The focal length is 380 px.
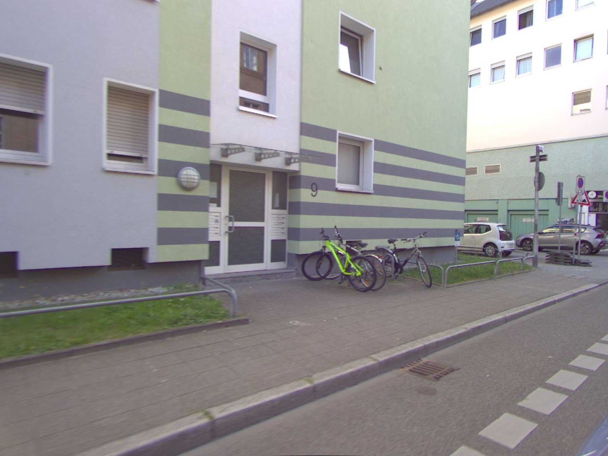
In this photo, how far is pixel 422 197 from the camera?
36.3ft

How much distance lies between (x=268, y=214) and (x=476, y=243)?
1194 centimetres

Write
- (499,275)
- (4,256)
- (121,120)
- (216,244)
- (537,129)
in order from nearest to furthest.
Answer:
(4,256) < (121,120) < (216,244) < (499,275) < (537,129)

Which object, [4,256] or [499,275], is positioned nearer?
[4,256]

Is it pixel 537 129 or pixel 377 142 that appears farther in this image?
pixel 537 129

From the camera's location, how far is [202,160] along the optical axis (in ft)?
22.5

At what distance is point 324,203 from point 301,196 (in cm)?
63

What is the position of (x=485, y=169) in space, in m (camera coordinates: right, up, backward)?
(12.60, 3.90, -25.66)

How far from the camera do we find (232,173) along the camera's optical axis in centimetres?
772

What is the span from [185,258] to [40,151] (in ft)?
8.76

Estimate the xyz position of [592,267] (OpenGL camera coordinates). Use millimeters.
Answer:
(9652, -1272, -12274)

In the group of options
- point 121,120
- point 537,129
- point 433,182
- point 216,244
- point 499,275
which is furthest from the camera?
point 537,129

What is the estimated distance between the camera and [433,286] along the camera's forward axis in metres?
8.02

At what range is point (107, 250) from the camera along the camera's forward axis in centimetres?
598

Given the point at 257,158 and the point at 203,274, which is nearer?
the point at 203,274

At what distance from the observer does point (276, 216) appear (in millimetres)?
8445

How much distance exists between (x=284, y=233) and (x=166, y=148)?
3.16 m

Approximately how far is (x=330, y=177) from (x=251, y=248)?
244 centimetres

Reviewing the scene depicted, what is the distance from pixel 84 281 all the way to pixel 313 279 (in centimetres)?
415

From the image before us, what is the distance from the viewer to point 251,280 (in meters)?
7.58

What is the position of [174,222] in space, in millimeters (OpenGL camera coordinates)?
(-2227, 94, -6621)

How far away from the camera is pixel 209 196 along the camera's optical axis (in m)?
6.93

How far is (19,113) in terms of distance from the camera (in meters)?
5.68
